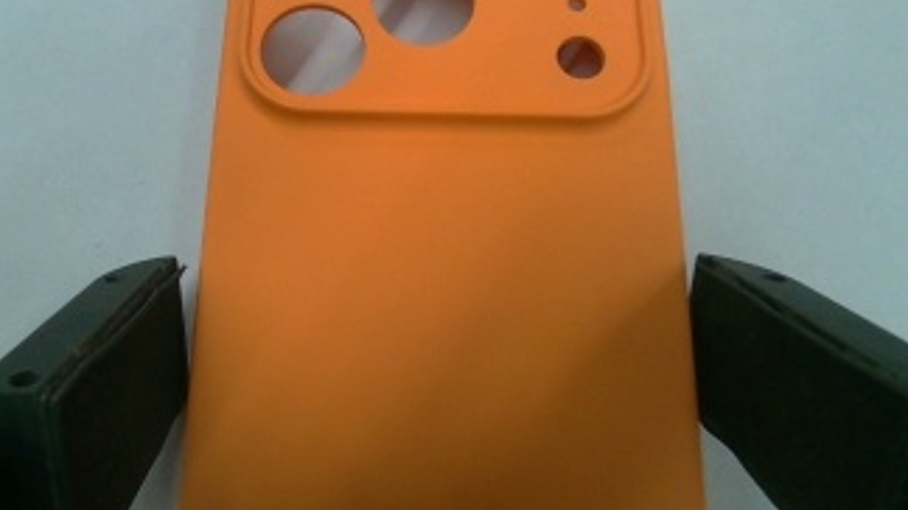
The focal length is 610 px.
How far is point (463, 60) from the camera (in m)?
0.092
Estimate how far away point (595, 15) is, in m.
0.093
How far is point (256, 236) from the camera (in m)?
0.088
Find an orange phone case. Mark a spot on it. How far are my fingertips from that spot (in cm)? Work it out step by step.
Where the fingertips would meet: at (419, 292), depth: about 11.4 cm
Orange phone case: at (444, 413), depth: about 8.1 cm
Forward = object depth - fingertip depth = 8.1 - 11.4 = -3.3 cm
Right of the fingertips: about 0.1 cm
Down from the fingertips: about 1.4 cm
Total distance = sqrt(forward^2 + right^2 + down^2) = sqrt((-3.3)^2 + 0.1^2 + 1.4^2) = 3.6 cm
